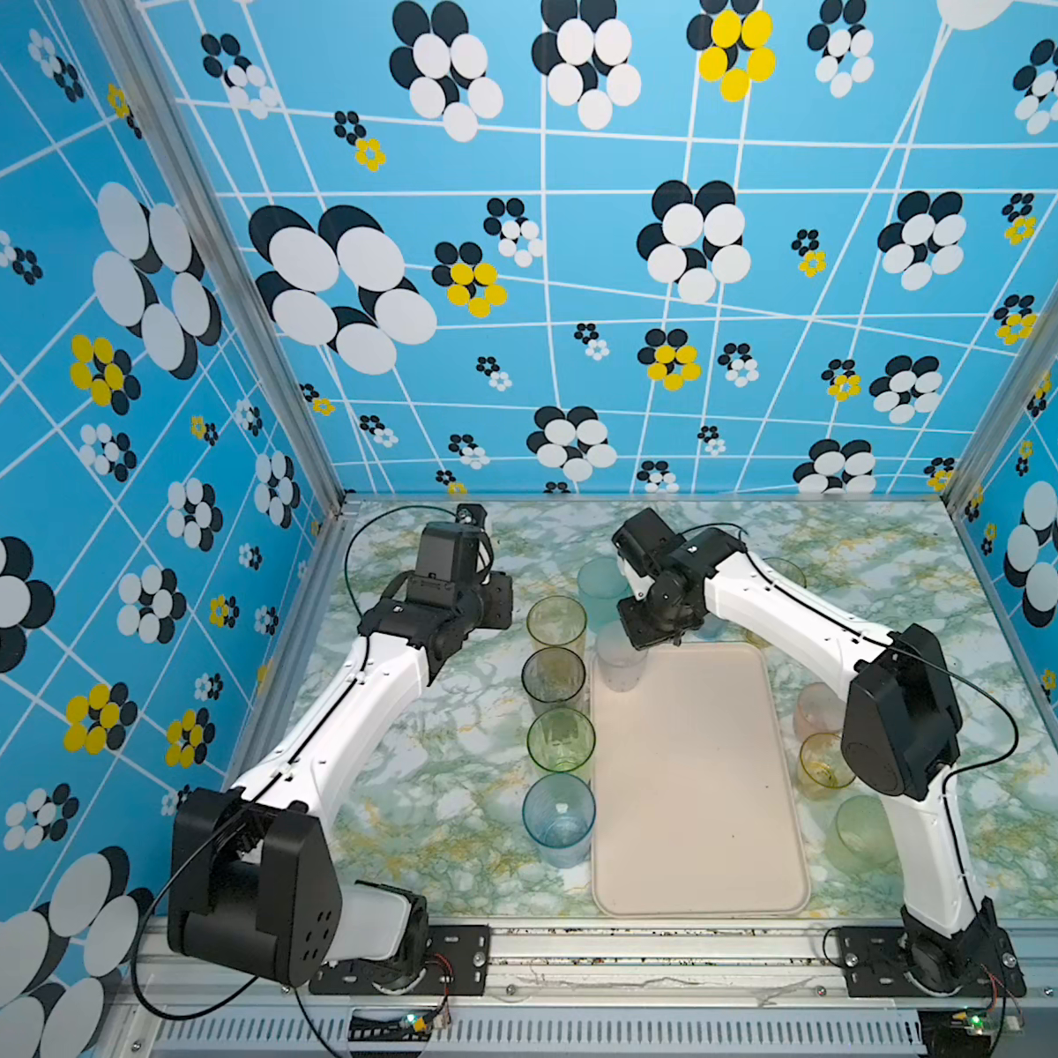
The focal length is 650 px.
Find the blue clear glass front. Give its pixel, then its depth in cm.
(558, 818), 85.5 cm
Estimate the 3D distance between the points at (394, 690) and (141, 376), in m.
0.537
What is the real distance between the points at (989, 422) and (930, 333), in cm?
21.5
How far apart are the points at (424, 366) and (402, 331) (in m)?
0.066
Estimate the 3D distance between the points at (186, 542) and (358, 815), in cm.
42.4
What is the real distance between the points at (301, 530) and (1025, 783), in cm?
120.9
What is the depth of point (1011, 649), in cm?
105.8
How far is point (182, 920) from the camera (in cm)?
42.7
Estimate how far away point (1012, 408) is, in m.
1.067
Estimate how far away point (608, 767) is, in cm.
89.4
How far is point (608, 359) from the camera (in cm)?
105.3
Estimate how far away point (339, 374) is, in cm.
106.4
